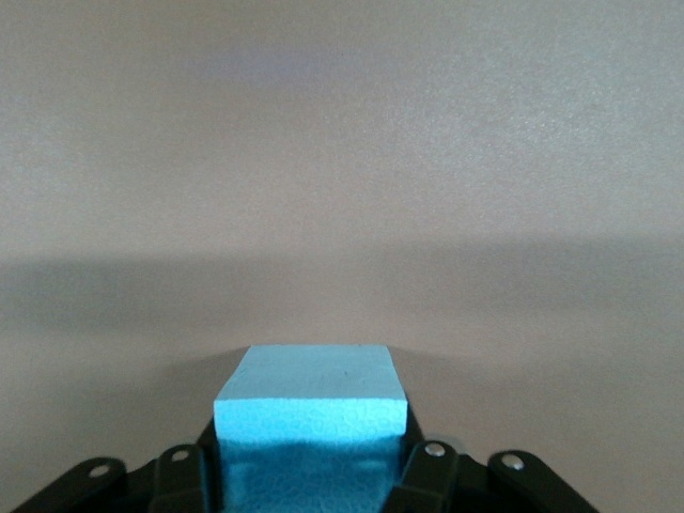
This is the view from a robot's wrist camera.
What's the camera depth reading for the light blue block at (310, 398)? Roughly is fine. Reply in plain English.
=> Maybe 123 mm.
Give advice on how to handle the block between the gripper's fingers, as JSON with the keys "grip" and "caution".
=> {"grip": "Hold it by its two opposite sides with light, even pressure.", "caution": "It looks like foam, so avoid squeezing hard enough to dent it."}
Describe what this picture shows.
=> A light blue foam-like block sits between the black fingers of a gripper, in front of a plain greyish-beige surface crossed by soft shadows.
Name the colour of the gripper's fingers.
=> The gripper's fingers are black.
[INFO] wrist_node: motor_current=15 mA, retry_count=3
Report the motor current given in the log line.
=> The motor current in the log line is 15 mA.
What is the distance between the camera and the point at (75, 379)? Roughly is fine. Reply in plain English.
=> I'd estimate 180 mm.
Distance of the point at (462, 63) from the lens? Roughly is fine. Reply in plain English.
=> The depth is 165 mm.
